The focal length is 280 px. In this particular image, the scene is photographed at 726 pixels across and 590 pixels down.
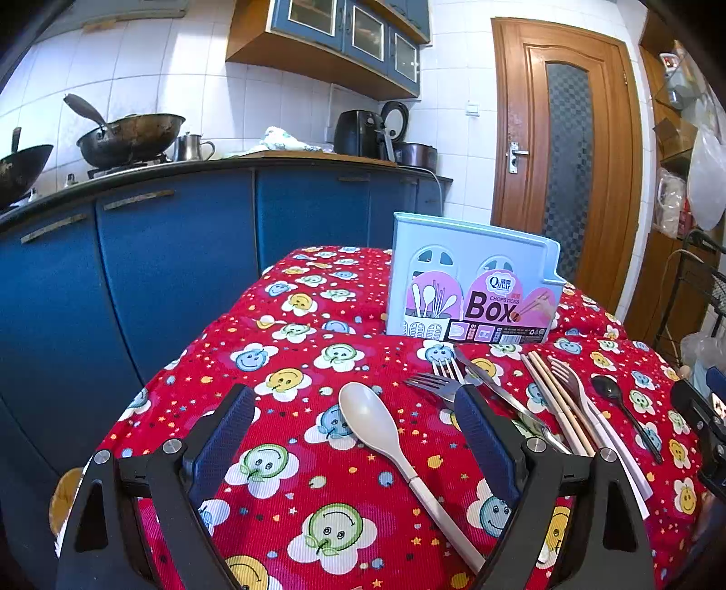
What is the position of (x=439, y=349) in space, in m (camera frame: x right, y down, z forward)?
(0.075, 0.035, 0.244)

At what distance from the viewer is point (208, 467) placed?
6.5cm

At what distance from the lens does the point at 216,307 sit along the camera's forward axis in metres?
0.618

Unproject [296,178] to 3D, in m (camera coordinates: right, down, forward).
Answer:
(-0.162, -0.354, 0.678)

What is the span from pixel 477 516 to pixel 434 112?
6.017 ft

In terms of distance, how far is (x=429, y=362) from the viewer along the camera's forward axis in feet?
0.752

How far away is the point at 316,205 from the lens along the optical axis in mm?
772

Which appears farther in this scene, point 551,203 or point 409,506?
point 551,203

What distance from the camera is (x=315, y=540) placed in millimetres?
97

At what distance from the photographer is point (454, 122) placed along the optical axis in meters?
1.291

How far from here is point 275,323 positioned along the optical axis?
281 mm

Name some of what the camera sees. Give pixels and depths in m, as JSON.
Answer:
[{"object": "forks", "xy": [443, 378], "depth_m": 0.202}, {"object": "cream spoon", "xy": [370, 419], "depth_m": 0.164}, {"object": "knife", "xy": [495, 386], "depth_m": 0.194}]

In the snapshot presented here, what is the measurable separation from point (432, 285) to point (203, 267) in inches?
20.68

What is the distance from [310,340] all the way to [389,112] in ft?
5.163

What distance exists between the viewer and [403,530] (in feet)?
0.337

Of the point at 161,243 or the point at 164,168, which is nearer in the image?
the point at 164,168

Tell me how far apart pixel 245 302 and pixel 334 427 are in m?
0.218

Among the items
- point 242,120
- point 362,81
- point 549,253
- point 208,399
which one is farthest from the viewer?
point 362,81
